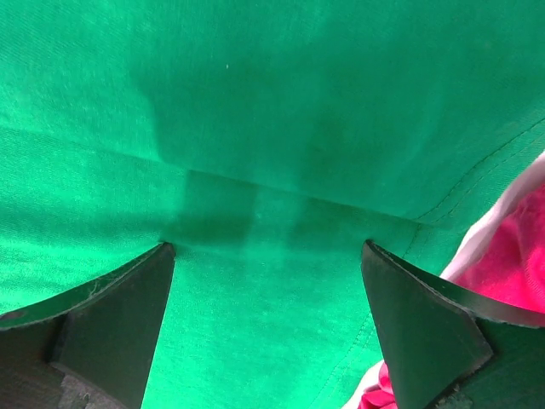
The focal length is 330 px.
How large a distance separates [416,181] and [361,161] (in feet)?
0.078

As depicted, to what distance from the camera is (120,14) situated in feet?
0.301

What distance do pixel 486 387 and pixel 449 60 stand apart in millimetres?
88

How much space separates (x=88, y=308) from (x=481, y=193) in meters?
0.138

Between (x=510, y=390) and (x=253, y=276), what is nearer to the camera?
(x=510, y=390)

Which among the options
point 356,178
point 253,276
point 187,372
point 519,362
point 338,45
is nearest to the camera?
point 519,362

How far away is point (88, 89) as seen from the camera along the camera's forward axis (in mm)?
104

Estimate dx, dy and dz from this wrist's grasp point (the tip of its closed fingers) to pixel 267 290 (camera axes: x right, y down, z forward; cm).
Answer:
(0.0, 2.1, 1.4)

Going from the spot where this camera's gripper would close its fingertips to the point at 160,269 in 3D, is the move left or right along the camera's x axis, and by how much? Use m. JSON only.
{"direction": "left", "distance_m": 0.042}

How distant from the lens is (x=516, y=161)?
120 millimetres

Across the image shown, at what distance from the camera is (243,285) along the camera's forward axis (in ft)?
0.530

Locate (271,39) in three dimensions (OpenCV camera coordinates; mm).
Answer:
(0, -48, 96)

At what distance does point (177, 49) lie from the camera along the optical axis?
0.320ft

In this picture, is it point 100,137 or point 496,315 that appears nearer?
point 496,315

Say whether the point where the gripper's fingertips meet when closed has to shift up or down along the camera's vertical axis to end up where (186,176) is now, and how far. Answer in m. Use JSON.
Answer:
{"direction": "up", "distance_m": 0.032}

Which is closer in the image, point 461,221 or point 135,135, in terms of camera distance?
point 135,135

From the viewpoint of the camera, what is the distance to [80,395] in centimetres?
7.7

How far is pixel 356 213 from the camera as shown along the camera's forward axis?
0.136 m

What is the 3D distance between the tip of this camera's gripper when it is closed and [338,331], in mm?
68

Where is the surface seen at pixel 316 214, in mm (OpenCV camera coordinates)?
(19, 4, 137)

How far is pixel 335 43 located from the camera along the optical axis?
0.097 meters

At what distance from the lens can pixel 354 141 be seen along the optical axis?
4.53 inches

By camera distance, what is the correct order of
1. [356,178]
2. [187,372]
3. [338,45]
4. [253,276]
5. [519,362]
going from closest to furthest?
[519,362]
[338,45]
[356,178]
[253,276]
[187,372]

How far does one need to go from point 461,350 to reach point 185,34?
0.107 meters

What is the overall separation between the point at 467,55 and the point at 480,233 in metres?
0.080

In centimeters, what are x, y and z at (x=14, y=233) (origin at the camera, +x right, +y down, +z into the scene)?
(-11.4, 1.2, 14.6)
